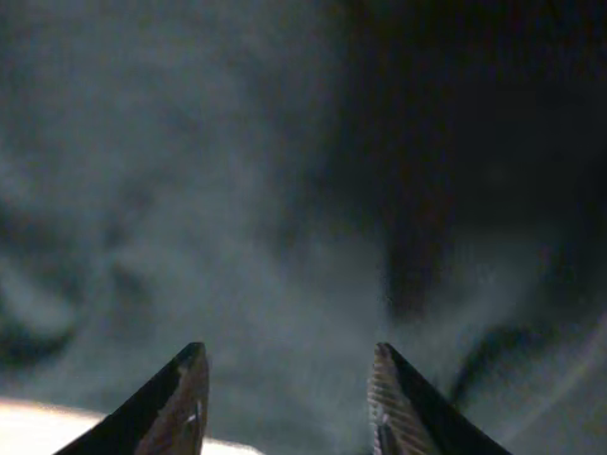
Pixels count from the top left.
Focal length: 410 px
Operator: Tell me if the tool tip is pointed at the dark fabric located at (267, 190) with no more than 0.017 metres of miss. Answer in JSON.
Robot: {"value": false}
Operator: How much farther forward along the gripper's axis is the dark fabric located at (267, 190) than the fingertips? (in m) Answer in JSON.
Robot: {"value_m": 0.051}
